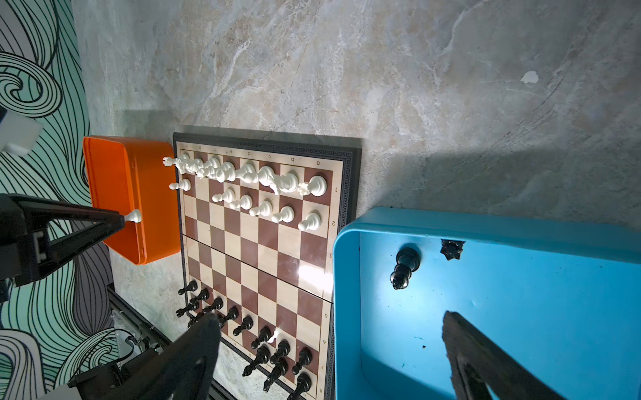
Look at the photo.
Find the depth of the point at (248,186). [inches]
~10.5 in
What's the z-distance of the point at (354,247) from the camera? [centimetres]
~20.6 cm
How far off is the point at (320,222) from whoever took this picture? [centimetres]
~22.2 cm
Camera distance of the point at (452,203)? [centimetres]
~17.6 cm
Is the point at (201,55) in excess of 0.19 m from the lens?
Yes
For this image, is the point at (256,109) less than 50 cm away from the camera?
Yes
